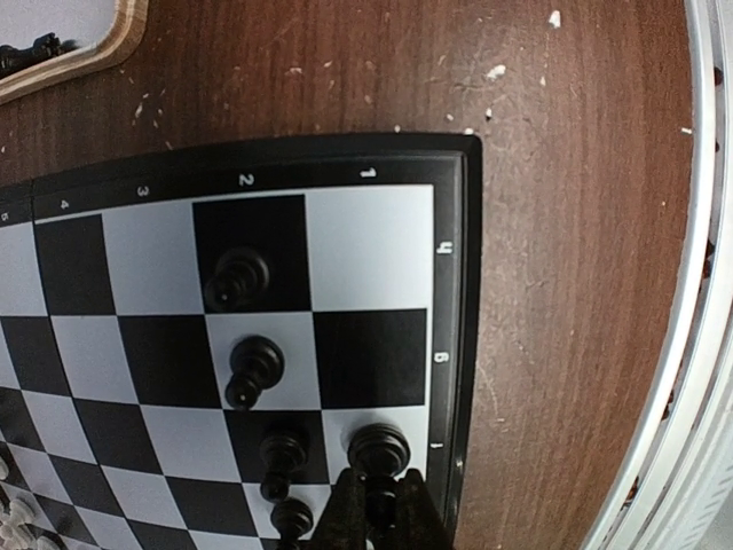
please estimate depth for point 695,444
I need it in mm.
In camera coordinates, point 695,444 has a depth of 150 millimeters.
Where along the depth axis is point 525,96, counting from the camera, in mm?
Point 525,96 lies at roughly 106 millimeters from the camera.
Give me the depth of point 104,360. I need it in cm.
In camera coordinates, point 104,360 has a depth of 10 centimeters.
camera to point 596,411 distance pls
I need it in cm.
The camera is separated from point 596,411 by 14 centimeters.
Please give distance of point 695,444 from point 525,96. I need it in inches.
Point 695,444 and point 525,96 sit about 8 inches from each other.
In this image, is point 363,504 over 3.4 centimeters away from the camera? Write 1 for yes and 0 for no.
1
